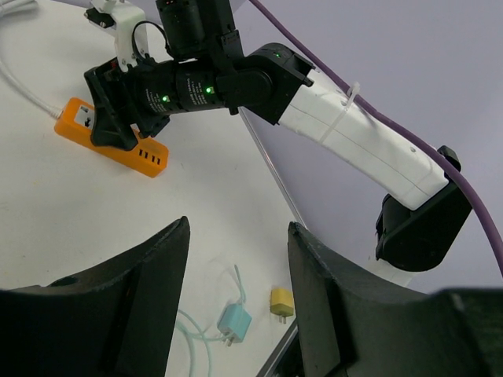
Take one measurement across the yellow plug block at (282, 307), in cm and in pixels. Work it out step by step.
Actual span ≈ 6.6 cm
Edges: (282, 288), (282, 321)
Span in the image = 321 − 288 = 33 px
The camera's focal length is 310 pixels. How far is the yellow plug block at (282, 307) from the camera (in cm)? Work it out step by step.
Distance from the camera = focal length × actual span ÷ span in the image = 310 × 6.6 ÷ 33 = 62.0 cm
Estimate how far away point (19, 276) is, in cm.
32.4
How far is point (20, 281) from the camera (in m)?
0.323
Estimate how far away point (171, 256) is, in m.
0.118
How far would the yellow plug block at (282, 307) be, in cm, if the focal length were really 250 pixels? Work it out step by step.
Distance from the camera = focal length × actual span ÷ span in the image = 250 × 6.6 ÷ 33 = 50.0 cm
